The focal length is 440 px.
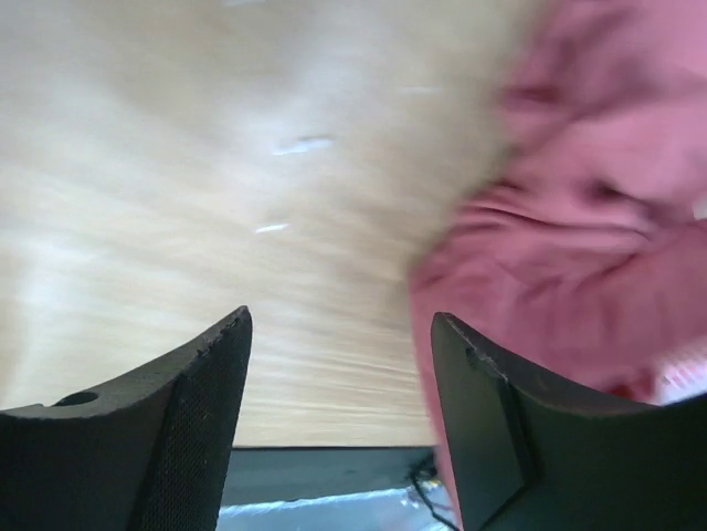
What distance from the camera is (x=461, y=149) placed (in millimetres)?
234

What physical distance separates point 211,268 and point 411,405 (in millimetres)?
294

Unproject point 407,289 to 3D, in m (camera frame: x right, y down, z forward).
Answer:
(0.037, 0.015, 0.304)

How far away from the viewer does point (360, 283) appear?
28.2cm

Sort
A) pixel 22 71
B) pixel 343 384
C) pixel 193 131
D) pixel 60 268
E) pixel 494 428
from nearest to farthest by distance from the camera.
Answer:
pixel 494 428 → pixel 22 71 → pixel 193 131 → pixel 60 268 → pixel 343 384

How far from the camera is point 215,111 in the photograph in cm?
17.4

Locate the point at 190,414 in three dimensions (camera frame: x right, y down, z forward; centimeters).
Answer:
(-3.5, 3.1, 9.1)

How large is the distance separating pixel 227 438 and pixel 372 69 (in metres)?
0.15

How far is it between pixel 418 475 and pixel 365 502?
0.09 meters

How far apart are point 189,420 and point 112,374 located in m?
0.20

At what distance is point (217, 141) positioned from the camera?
0.599ft

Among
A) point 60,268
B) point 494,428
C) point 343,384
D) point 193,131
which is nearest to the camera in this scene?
point 494,428

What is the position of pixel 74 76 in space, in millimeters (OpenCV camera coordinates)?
(-97, -66, 148)

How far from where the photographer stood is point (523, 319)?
271mm

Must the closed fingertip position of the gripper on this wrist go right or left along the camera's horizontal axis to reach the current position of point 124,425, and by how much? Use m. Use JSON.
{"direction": "left", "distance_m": 0.031}

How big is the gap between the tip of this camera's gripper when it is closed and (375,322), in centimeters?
17.2

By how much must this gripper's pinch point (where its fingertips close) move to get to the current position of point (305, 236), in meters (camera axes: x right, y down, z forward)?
(-0.023, -0.035, 0.088)

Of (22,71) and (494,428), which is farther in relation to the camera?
(22,71)

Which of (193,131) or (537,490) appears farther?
(193,131)

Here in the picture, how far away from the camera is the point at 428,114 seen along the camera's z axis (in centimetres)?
21.1

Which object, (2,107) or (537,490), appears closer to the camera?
(537,490)

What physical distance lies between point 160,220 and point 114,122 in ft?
0.16

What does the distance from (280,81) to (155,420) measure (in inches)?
5.63

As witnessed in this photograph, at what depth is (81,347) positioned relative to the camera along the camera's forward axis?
0.23 m

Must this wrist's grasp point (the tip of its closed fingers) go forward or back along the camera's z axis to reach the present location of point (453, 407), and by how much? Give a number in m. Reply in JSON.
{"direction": "back", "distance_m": 0.027}

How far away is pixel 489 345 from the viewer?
0.11 m

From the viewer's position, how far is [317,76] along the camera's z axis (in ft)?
0.59
